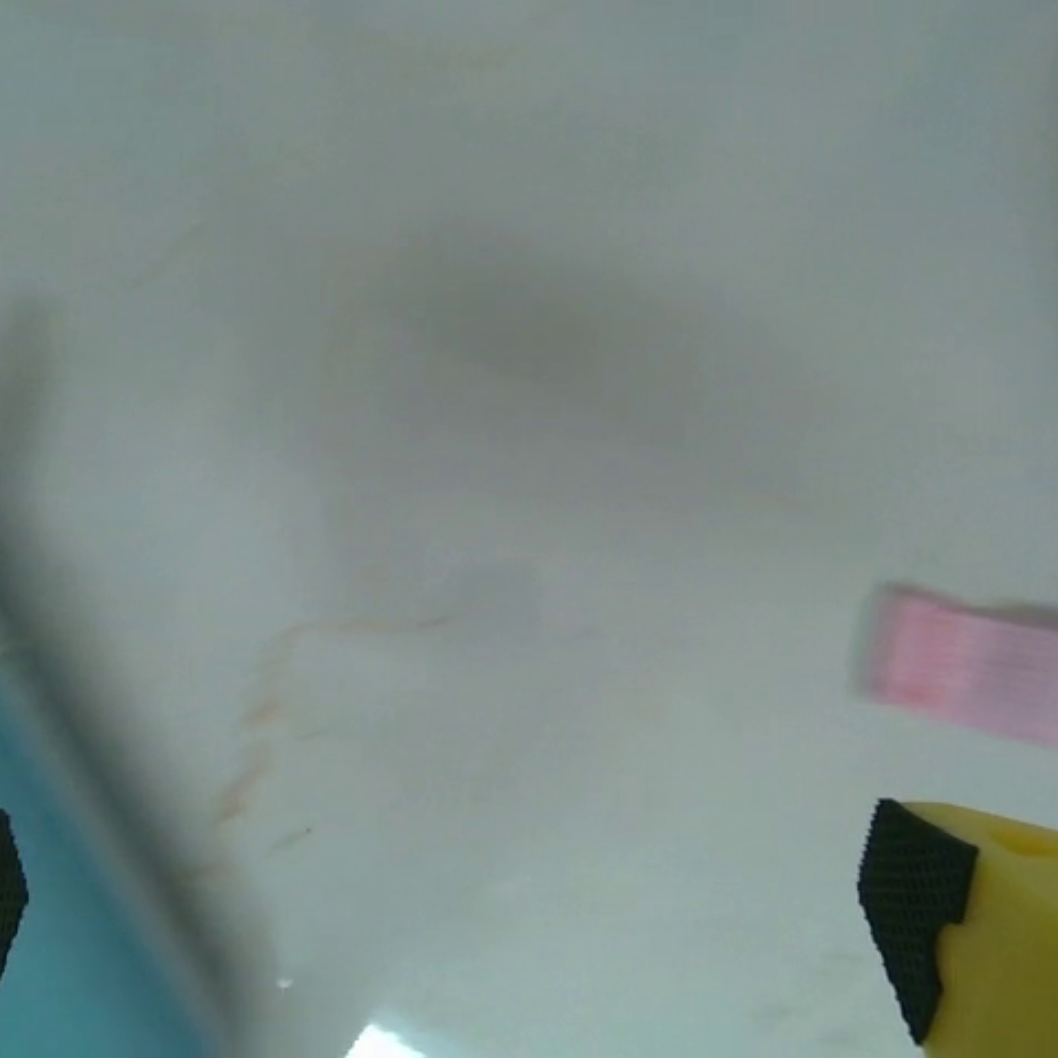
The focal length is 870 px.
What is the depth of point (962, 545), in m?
0.193
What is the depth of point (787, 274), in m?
0.201
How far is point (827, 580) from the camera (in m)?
0.194
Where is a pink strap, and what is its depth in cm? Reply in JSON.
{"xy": [951, 662], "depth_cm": 19.1}
